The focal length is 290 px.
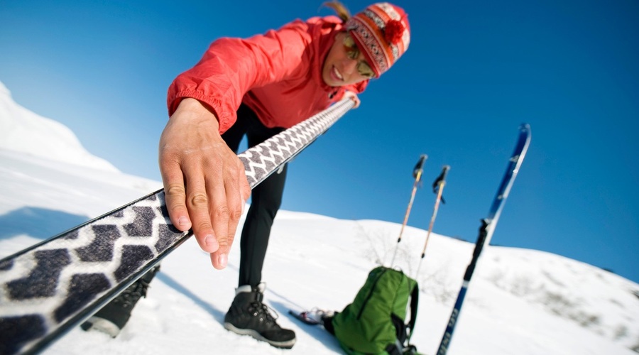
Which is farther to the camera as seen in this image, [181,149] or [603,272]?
[603,272]

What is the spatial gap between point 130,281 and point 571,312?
34.4 ft

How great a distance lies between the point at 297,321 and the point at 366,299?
20.6 inches

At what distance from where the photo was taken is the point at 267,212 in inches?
70.2

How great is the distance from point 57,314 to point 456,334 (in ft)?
12.4

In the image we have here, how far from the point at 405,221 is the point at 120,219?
4.38 meters

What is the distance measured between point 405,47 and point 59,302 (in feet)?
6.72

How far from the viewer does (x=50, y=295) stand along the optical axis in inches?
12.2

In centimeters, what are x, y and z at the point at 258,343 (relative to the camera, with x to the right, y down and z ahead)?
(-31, 84, 148)

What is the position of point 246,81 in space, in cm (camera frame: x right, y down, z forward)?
(-23, -30, 92)

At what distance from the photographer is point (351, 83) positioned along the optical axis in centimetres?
178

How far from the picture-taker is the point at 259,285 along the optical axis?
1703 mm

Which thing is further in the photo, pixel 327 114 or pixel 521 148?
pixel 521 148

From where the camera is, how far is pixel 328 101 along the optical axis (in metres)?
2.01

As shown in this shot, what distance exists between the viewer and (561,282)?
33.0 ft

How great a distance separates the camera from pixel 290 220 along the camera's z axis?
1357 cm

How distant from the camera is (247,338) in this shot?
1493mm

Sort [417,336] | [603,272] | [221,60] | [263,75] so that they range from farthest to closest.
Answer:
1. [603,272]
2. [417,336]
3. [263,75]
4. [221,60]

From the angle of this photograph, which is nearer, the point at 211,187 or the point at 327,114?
the point at 211,187

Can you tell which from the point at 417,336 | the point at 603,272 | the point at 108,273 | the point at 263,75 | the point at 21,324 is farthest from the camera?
the point at 603,272

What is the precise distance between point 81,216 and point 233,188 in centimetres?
274

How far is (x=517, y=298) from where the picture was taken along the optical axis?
724 cm

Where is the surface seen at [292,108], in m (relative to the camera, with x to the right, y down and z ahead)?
(-0.16, -0.41, 1.75)
